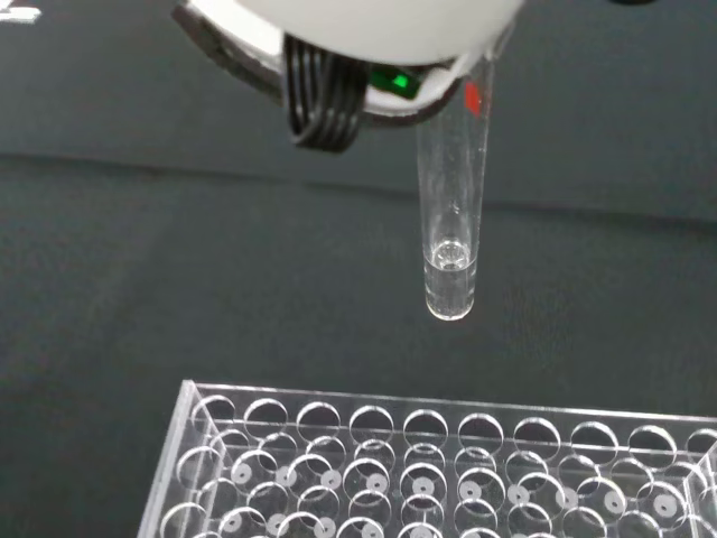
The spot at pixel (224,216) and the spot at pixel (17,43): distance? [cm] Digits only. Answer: 31.1
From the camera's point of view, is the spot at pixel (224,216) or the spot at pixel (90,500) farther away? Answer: spot at pixel (224,216)
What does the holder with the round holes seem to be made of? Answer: It seems to be made of clear plastic, such as acrylic.
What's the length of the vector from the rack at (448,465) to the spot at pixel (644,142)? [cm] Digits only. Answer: 29.5
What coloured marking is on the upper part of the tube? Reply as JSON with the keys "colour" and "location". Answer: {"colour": "red", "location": "upper part of the tube"}
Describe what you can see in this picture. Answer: A clear tube with a little colourless liquid at the bottom hangs upright beneath a white device at the top of the view. Below it is a transparent rack with rows of round holes. The background is a dark, plain surface.
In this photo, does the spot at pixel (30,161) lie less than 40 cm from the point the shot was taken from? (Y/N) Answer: N
